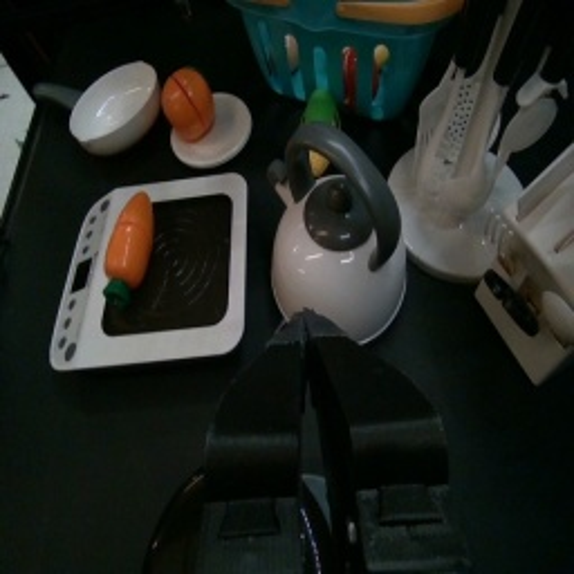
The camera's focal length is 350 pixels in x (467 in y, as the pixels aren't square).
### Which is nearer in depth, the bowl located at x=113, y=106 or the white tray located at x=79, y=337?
white tray

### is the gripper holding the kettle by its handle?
no, the gripper isn't holding the handle.

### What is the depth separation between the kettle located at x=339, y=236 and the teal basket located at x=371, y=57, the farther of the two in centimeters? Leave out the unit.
8.4

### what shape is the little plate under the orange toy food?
round

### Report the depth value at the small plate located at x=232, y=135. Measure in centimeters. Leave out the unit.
41.2

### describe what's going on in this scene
a black gripper is reaching over a dark table covered in toy kitchen things. there's a white and grey kettle in the middle, a toy stove with a carrot on it to the left, and a pan and a small plate with an orange toy food behind that. a teal basket sits at the back, with white utensils on a stand over on the right.

